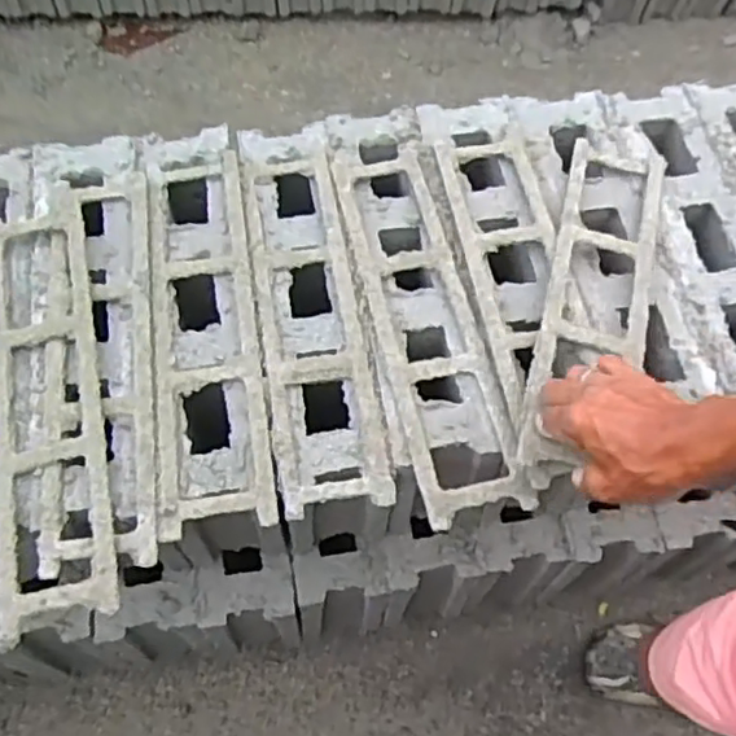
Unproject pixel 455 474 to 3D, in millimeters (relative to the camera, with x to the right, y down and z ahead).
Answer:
(75, 92, 676)

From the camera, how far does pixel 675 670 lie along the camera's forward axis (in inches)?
25.91

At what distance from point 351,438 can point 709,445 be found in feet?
0.92

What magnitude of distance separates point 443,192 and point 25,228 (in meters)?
0.40

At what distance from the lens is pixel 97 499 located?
606 millimetres

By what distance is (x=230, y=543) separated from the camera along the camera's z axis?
0.81 meters

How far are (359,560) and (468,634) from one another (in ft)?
1.61

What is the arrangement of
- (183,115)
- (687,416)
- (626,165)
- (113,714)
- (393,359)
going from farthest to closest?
(183,115) > (113,714) > (626,165) > (393,359) > (687,416)

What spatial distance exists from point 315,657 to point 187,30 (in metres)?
1.44

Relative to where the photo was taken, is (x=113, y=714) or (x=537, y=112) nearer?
(x=537, y=112)

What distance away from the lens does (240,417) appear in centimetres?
66.3

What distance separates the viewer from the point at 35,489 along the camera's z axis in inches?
24.68

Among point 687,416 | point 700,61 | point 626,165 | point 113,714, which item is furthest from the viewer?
point 700,61

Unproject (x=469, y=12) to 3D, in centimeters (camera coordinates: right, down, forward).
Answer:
(23.9, -83.5, 184.9)

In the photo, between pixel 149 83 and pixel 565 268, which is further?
pixel 149 83

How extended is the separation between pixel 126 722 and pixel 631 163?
1040 millimetres

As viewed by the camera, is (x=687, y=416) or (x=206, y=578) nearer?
(x=687, y=416)

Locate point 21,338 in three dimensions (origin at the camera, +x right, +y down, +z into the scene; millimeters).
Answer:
(-300, -25, 682)

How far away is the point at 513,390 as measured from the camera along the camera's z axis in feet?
2.12

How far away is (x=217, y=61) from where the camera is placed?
182.3 cm

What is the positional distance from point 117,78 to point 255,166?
117.5 cm

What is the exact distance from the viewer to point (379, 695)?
1194 mm

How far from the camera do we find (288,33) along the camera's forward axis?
1.85m
